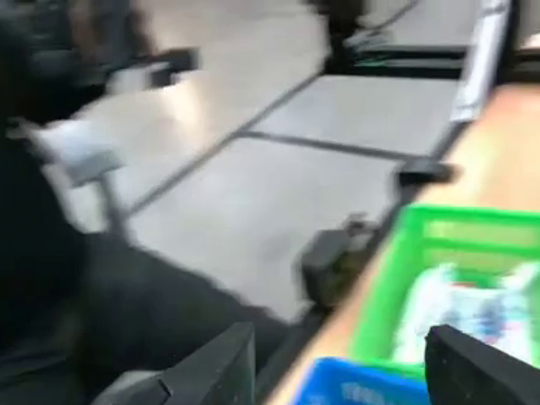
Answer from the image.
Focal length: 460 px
**how far from the blue basket at (365, 404) are the gripper tips right now**
From the fingertips, the distance to the blue basket at (365, 404) comes to 17.0 cm.

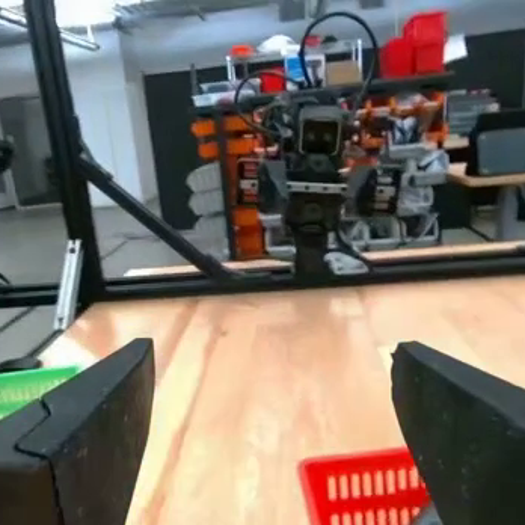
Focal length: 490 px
**how far from the red basket at (365, 495) are the gripper tips right now**
From the fingertips, the distance to the red basket at (365, 495) comes to 22.2 cm.

